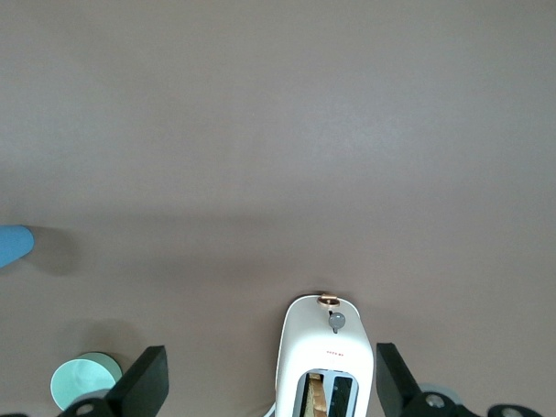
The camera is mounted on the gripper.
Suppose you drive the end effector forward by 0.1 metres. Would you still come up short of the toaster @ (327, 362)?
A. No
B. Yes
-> B. Yes
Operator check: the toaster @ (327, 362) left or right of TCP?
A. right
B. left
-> A. right
